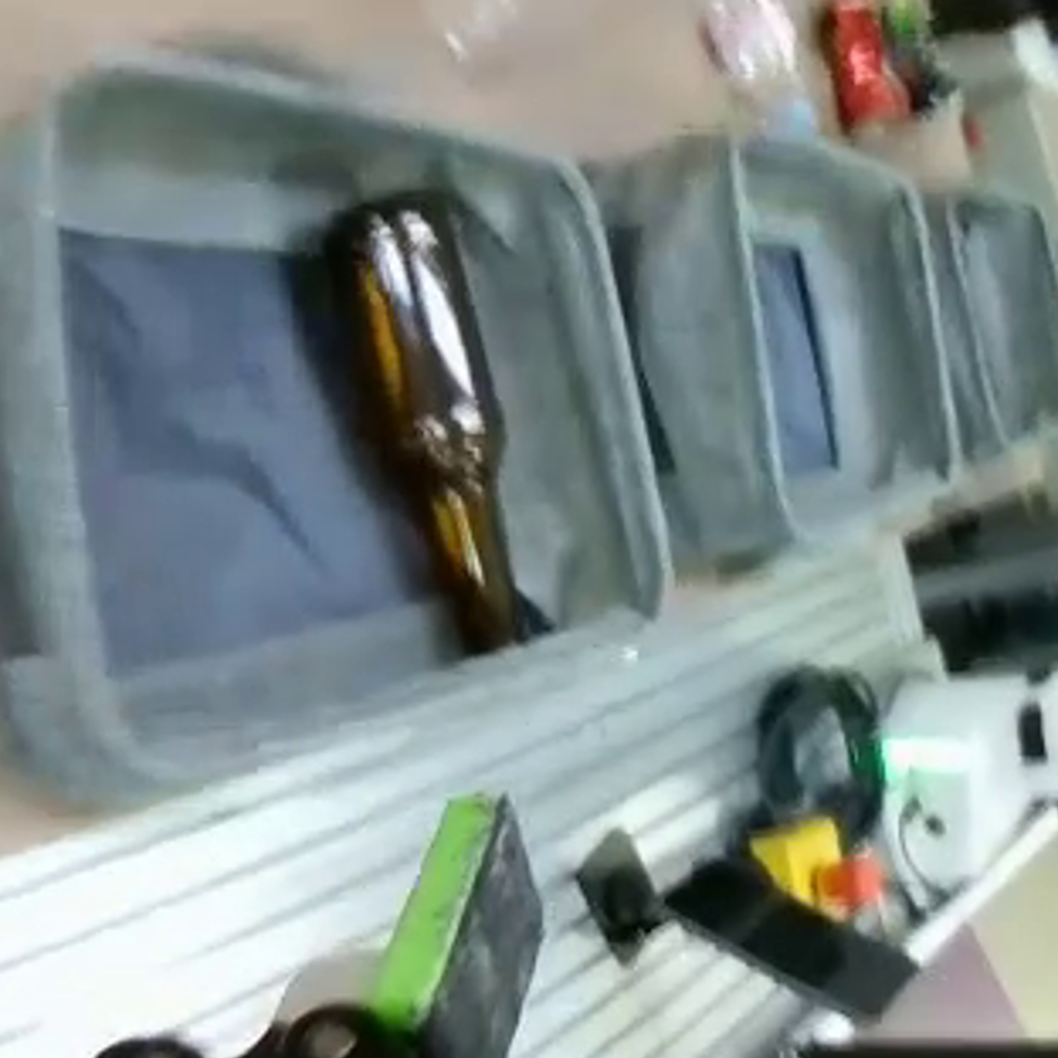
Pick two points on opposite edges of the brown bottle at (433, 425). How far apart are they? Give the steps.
Physical size ~ 4.8 cm
Edge pixels: (383, 438), (495, 410)
Apparent size = sqrt((495 - 383)**2 + (438 - 410)**2) = 115 px
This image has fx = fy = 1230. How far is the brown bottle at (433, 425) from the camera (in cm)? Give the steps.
Distance from the camera = focal length * physical size / apparent size = 1230 * 4.8 / 115 = 51.3 cm
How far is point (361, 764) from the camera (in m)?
0.66
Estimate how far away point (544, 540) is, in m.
0.56
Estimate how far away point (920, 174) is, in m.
1.12
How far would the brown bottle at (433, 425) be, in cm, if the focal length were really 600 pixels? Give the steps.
Distance from the camera = focal length * physical size / apparent size = 600 * 4.8 / 115 = 25.0 cm
